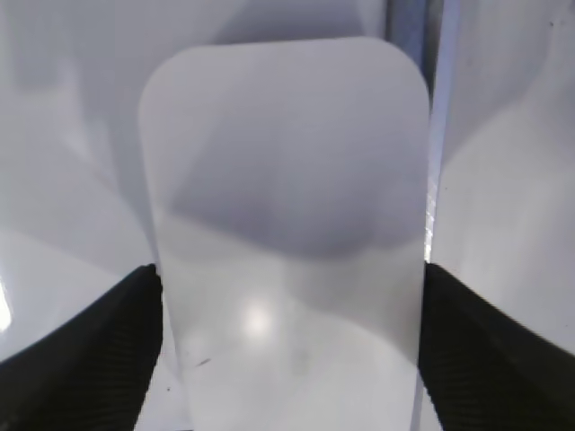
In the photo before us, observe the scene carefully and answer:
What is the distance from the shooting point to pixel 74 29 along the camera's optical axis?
0.11m

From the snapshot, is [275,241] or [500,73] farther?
[500,73]

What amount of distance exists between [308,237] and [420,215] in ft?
0.09

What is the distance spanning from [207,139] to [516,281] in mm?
128

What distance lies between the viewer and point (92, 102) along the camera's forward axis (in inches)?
4.58

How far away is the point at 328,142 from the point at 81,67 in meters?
0.07

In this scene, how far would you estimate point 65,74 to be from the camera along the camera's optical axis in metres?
0.11

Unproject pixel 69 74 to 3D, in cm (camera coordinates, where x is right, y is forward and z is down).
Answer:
(-5.6, 11.3, -3.2)

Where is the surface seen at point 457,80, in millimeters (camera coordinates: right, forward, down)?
(49, 130, -35)

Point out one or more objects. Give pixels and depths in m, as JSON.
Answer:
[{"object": "white eraser", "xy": [287, 225], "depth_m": 0.098}]

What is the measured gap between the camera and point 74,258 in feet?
0.44

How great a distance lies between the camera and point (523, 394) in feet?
0.22

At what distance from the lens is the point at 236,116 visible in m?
0.09

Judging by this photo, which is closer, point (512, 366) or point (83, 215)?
point (512, 366)

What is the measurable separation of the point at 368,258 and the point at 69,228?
0.286 feet

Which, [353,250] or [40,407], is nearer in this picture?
[40,407]

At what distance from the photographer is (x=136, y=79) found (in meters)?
0.12

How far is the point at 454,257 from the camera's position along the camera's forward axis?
0.15m
